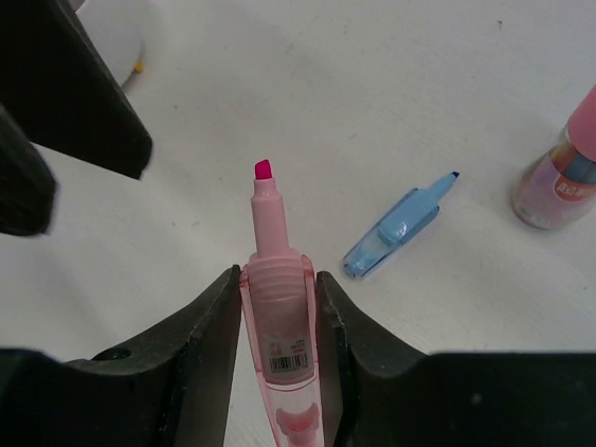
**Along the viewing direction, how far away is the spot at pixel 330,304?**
around 107 millimeters

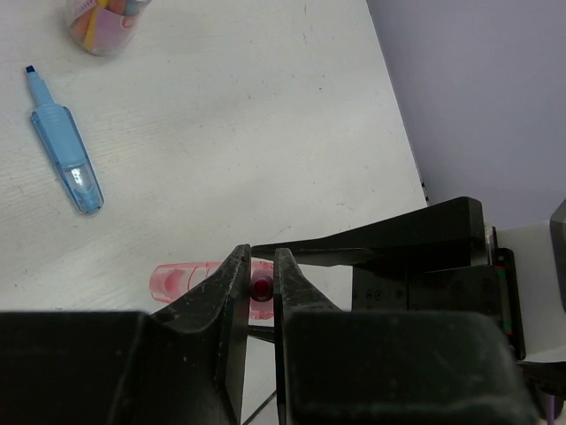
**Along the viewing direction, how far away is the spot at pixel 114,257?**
around 293 millimeters

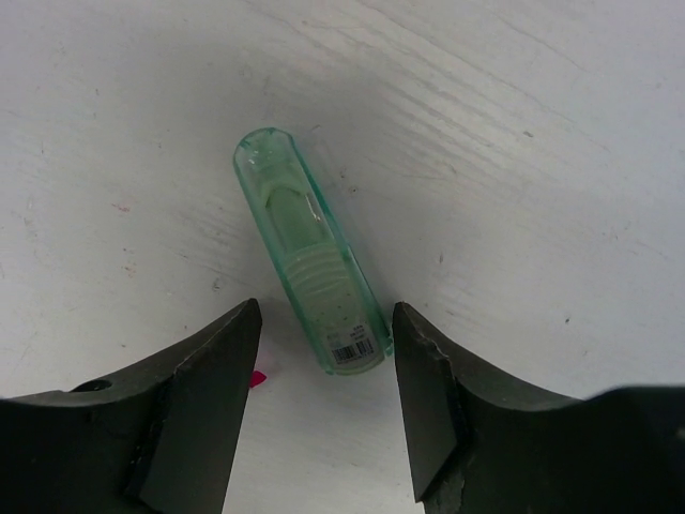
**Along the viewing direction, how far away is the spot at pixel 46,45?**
around 120 millimeters

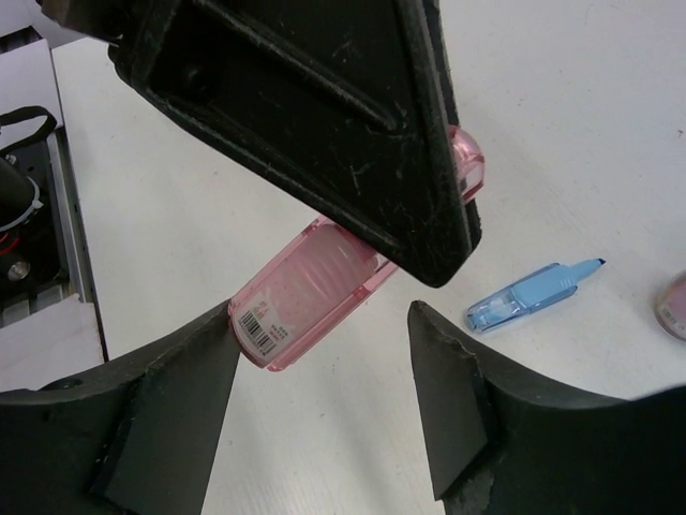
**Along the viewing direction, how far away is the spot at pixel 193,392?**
around 102 millimeters

